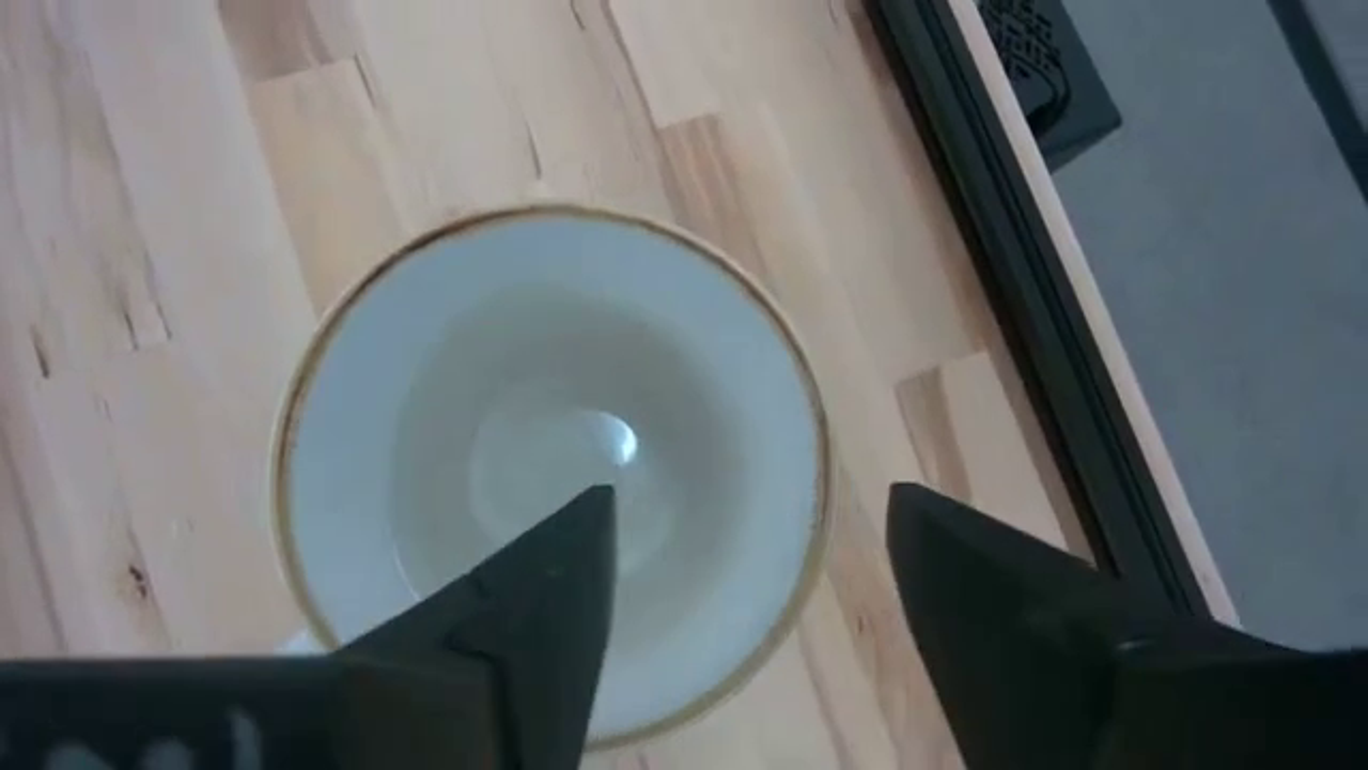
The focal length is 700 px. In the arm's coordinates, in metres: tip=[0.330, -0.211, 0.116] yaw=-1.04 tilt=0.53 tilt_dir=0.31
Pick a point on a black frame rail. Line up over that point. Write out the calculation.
Black frame rail: pixel (1127, 525)
Going straight down, the gripper lands at: (667, 502)
Offset right in the image ≈ 0.162 m
Offset up in the image ≈ -0.007 m
Image right, in the arm's axes = (cos(yaw), sin(yaw)) = (cos(-1.04), sin(-1.04)) = (0.506, -0.862)
Image up, in the arm's axes = (-sin(yaw), cos(yaw)) = (0.862, 0.506)
Move = offset right × image right + offset up × image up = 0.162 × (0.506, -0.862) + (-0.007) × (0.862, 0.506) = (0.076, -0.143) m
Goal = tip + move = (0.330, -0.211) + (0.076, -0.143) = (0.406, -0.354) m
Distance to move = √(0.076² + (-0.143)²) = 0.162 m
Already lined up (within 0.02 m)? 0.162 ≥ 0.02, so no
